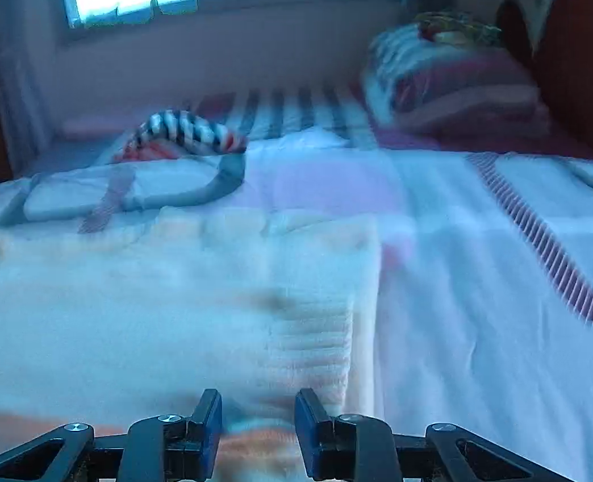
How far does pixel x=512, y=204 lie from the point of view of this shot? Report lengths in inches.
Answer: Approx. 11.9 inches.
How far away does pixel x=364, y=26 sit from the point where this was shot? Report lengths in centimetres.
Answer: Approx. 167.5 centimetres.
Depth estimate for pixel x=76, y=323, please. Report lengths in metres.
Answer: Approx. 0.208 metres.
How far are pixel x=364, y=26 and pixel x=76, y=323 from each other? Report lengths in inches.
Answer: Approx. 71.6 inches.
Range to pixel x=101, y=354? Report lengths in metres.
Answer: Approx. 0.188 metres.
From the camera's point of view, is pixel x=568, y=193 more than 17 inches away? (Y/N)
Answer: N.
